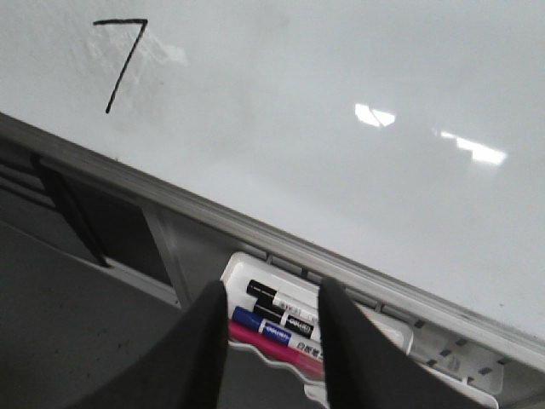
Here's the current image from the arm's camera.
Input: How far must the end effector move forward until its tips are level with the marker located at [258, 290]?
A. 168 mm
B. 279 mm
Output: B. 279 mm
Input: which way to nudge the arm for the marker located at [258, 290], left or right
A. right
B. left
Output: B. left
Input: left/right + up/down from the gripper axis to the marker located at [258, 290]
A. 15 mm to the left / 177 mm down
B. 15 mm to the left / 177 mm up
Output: A. 15 mm to the left / 177 mm down
